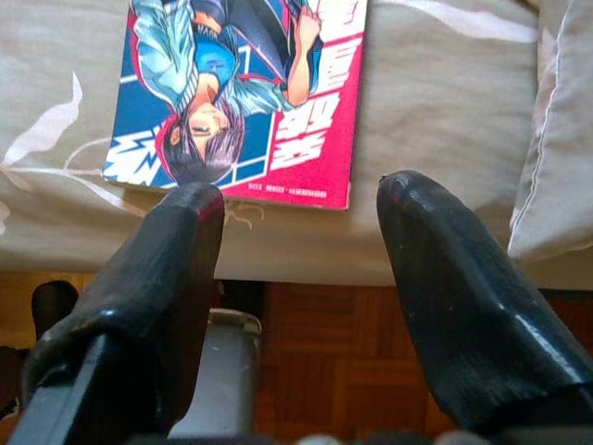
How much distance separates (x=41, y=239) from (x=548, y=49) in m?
0.334

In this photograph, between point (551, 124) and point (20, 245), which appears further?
point (20, 245)

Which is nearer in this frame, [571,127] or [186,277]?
[186,277]

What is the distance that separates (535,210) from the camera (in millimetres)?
184

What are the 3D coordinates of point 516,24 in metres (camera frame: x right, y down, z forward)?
(0.140, -0.121, 0.228)

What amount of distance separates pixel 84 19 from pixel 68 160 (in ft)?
0.292

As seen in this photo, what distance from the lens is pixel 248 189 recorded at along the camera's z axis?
0.223 metres

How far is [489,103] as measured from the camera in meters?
0.225

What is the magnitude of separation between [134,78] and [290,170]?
0.111 metres

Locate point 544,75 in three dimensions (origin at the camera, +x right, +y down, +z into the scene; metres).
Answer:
(0.140, -0.079, 0.202)

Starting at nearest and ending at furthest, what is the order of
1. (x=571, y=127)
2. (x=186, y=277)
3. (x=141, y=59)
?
(x=186, y=277)
(x=571, y=127)
(x=141, y=59)

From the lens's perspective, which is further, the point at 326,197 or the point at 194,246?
the point at 326,197

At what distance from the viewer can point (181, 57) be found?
226 millimetres

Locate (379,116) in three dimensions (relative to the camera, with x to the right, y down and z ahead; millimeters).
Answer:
(54, -64, 231)

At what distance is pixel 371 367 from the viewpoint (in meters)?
0.771

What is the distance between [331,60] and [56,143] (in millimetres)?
178

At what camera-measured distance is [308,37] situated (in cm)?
22.8

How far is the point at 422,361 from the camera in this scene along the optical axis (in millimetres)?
75

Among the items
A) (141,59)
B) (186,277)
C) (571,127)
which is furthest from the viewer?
(141,59)

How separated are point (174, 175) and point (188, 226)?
164mm

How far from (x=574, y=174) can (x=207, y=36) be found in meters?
0.218

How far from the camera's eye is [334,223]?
0.770ft

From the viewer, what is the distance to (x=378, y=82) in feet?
0.759
